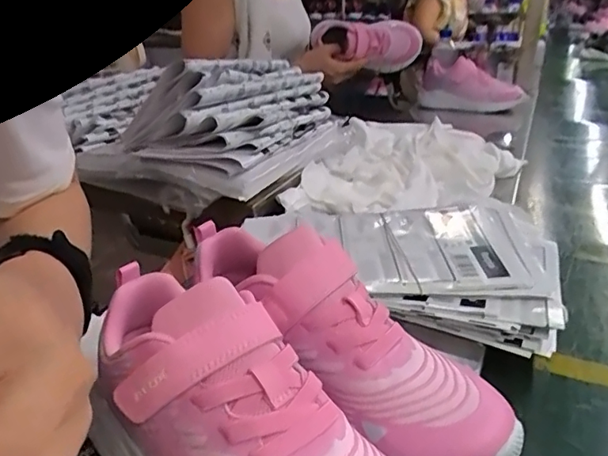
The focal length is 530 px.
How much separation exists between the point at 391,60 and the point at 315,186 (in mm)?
540

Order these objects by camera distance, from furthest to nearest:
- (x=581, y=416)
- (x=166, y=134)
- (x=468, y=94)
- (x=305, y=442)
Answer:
(x=468, y=94), (x=166, y=134), (x=581, y=416), (x=305, y=442)

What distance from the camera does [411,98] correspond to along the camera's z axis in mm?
2546

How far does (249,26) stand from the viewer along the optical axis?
101.9cm

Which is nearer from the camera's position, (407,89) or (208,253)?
(208,253)

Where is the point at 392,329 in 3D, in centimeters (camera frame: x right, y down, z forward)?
(4.8, 5.5, 28.7)

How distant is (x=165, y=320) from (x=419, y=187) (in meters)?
0.488

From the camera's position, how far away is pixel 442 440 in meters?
0.248

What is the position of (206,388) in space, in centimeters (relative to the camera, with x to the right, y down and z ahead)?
(-4.1, 6.8, 22.4)

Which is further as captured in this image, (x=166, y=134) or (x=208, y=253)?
(x=166, y=134)

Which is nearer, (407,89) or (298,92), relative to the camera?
(298,92)

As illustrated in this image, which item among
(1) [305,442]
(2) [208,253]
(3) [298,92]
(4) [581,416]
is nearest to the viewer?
(1) [305,442]

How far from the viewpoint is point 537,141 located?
1.162 m

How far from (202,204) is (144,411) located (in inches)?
14.01

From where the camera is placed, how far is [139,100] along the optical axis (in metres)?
0.795

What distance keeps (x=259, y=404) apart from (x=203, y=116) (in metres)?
0.396

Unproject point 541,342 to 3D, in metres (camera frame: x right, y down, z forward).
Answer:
(0.171, 0.082, 0.381)

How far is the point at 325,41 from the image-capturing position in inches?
40.91

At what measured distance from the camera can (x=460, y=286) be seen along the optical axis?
421 millimetres

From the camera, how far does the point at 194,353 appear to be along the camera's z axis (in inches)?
9.07

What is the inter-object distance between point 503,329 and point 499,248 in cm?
11.2

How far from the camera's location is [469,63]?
1.202m

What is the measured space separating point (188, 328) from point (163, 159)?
14.78 inches
